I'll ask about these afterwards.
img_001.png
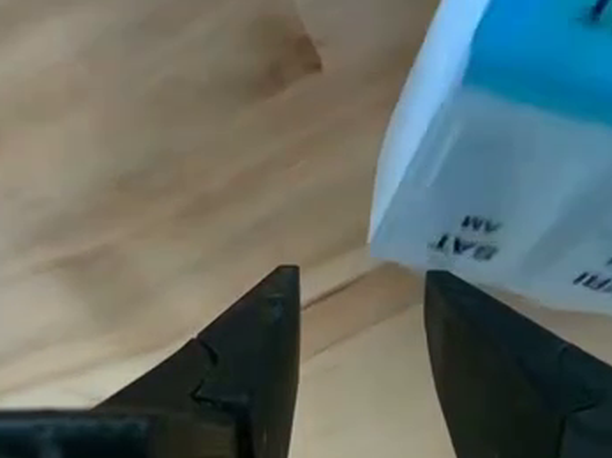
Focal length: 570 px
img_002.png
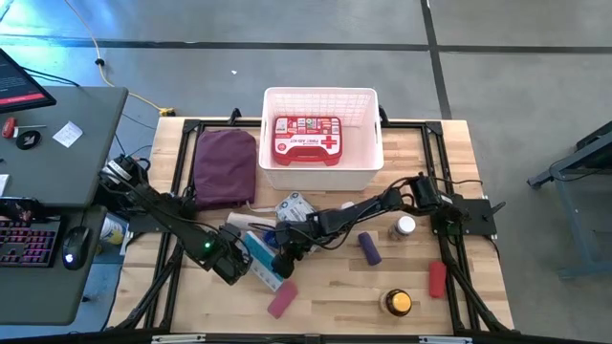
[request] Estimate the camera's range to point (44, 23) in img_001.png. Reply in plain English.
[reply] 4.6 inches, roughly.
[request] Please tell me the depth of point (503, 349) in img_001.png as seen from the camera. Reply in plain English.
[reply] Close to 2.8 inches.
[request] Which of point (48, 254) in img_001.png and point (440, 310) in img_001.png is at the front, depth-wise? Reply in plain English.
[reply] Point (440, 310) in img_001.png is closer.
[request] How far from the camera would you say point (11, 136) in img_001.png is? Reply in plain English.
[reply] Approximately 4.8 inches.
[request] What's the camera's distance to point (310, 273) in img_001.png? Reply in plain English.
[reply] It's about 5.1 inches away.
